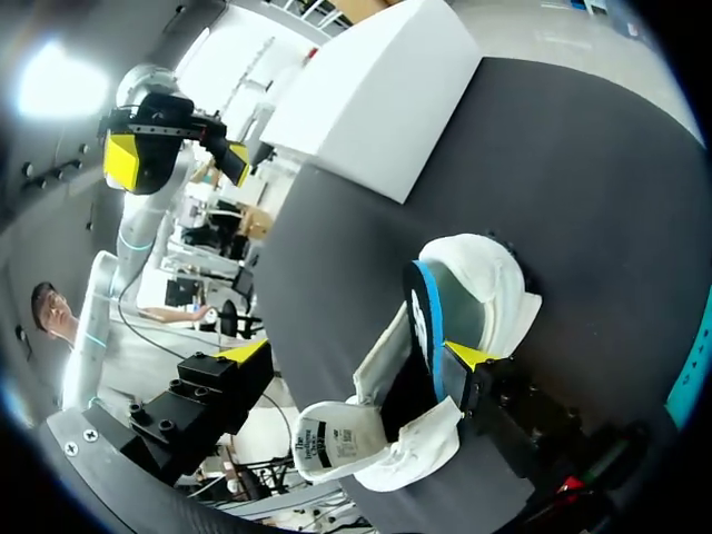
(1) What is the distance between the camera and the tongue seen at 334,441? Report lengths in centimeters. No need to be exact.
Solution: 13cm
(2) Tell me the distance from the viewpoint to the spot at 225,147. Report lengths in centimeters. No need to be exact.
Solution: 16cm
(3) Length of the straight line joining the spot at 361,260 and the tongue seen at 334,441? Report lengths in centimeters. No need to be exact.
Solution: 25cm
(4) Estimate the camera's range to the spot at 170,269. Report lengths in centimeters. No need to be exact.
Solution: 158cm
